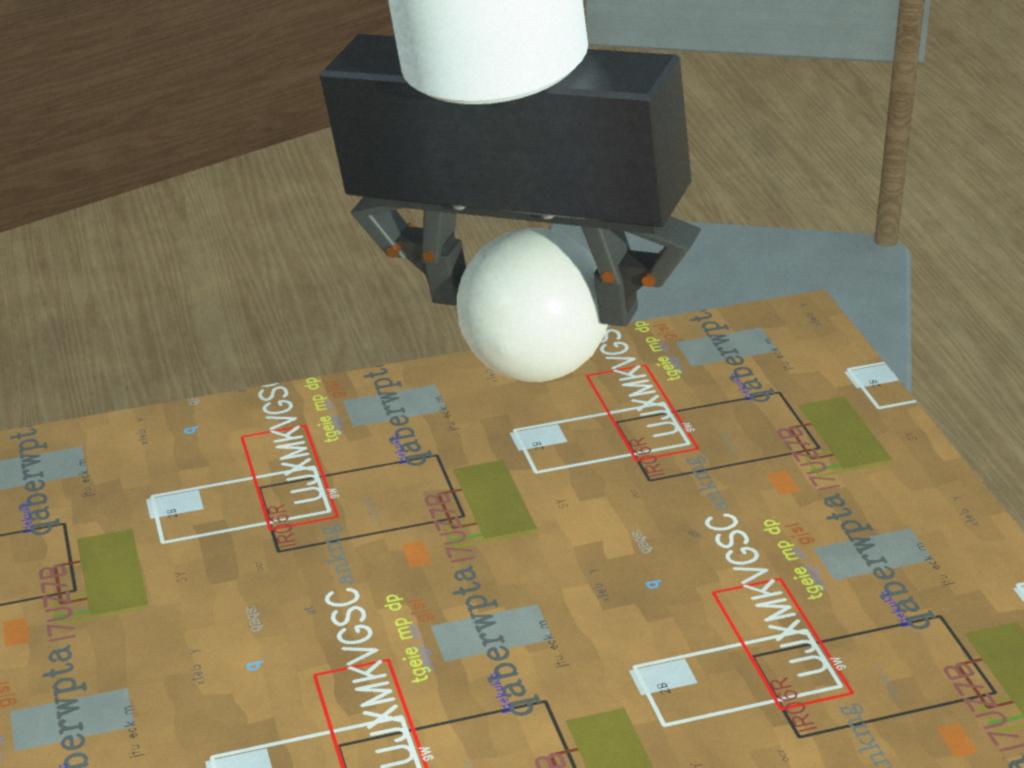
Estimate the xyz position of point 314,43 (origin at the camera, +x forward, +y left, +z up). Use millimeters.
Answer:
(3528, 357, 616)

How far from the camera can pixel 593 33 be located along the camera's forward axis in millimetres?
2262

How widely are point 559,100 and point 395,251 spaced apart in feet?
0.349

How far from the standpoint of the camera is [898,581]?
108.9cm

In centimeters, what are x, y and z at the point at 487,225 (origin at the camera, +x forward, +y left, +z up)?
(332.2, 4.2, 27.0)

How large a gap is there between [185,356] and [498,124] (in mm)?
2396

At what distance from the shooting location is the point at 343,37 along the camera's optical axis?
3.560m

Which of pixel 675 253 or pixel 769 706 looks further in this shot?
pixel 769 706

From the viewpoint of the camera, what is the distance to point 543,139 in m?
0.654

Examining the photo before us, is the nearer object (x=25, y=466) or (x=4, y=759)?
(x=4, y=759)

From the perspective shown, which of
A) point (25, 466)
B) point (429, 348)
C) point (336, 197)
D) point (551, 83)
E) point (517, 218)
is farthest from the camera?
point (336, 197)

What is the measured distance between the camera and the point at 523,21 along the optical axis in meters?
0.621

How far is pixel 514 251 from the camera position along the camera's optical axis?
70.0cm

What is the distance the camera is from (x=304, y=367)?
297.1 centimetres

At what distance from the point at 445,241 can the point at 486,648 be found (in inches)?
15.16

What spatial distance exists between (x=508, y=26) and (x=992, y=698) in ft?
1.771

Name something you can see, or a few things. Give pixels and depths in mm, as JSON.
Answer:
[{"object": "ball", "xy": [531, 305], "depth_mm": 692}]

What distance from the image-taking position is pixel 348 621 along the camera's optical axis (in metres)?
1.067
